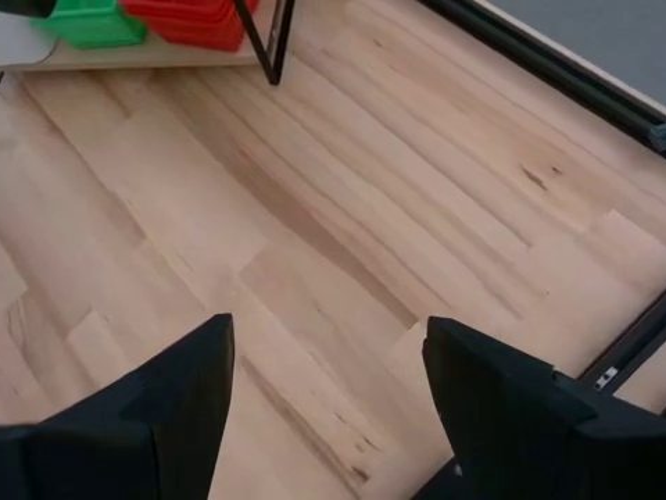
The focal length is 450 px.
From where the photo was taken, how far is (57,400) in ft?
1.397

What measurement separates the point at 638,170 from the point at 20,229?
636 mm

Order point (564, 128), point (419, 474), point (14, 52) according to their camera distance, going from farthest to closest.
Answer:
point (14, 52)
point (564, 128)
point (419, 474)

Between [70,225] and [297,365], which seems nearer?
[297,365]

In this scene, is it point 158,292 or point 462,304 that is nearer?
point 462,304

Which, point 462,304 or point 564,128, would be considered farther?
point 564,128

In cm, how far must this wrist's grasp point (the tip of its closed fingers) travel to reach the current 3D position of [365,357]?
29.8

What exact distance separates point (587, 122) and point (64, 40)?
0.558 m

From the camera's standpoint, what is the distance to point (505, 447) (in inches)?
3.01

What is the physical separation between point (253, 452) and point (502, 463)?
0.354 meters

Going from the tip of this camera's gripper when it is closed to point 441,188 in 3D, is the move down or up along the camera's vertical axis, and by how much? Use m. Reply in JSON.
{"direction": "up", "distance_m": 0.077}

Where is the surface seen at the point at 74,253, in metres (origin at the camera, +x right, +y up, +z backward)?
(-0.286, -0.004, -0.471)

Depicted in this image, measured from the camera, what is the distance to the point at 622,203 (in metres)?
0.405

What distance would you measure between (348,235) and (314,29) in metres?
0.249

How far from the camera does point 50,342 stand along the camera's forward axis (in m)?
0.445

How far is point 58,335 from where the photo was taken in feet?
1.463

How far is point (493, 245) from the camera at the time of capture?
1.343 feet

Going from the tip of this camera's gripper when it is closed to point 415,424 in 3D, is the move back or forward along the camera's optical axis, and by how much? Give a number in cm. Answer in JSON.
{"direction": "forward", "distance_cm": 26.6}

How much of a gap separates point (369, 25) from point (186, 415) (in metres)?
0.511

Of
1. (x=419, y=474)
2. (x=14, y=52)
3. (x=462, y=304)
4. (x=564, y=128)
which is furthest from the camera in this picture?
(x=14, y=52)

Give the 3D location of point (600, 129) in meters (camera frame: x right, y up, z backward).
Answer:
(0.240, 0.108, -0.427)

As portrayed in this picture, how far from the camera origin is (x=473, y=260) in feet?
1.340

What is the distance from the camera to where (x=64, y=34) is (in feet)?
1.517

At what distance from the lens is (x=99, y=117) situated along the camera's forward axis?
1.703ft

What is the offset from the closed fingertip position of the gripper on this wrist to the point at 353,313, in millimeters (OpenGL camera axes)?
(17, -38, -300)

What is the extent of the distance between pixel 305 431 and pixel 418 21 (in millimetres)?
429

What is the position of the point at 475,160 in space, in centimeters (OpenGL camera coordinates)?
(13.2, 8.4, -43.5)
